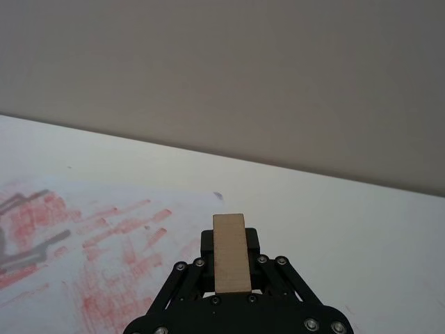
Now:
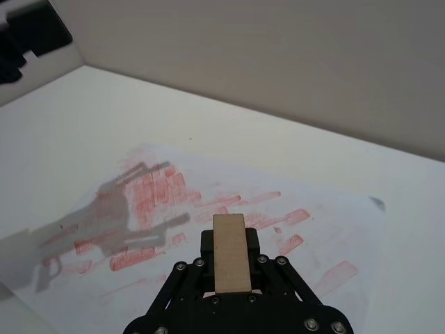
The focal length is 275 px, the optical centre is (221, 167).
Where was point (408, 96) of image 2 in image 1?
[230, 120]
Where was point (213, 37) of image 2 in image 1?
[83, 78]
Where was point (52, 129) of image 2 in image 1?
out of view
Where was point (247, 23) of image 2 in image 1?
[111, 68]
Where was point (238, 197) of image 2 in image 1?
[114, 209]
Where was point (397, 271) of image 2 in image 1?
hidden
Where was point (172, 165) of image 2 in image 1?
[51, 192]
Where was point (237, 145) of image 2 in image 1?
[113, 167]
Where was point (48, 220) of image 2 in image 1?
out of view
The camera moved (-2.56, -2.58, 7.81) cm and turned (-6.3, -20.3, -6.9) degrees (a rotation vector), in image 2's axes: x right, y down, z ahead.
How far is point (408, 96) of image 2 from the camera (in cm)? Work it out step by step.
Same point in image 1: (230, 120)
Lens distortion: small
With the camera's turn undone = (230, 120) rotated by (6.3, 20.3, 6.9) degrees = (343, 90)
Disparity in x = 343 - 408 = -65 px
Pixels from centre = 343 - 221 = 122 px
Depth = (focal length * move right - pixels from centre * move ahead) / disparity = (275 * (-2.56) - 122 * 7.81) / (-65) = (-704 - 952.82) / (-65) = -1656.82 / (-65) = 25.5 cm
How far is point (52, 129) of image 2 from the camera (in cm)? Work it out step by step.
Same point in image 1: out of view, so can't triangulate
Depth ≈ 43.7 cm
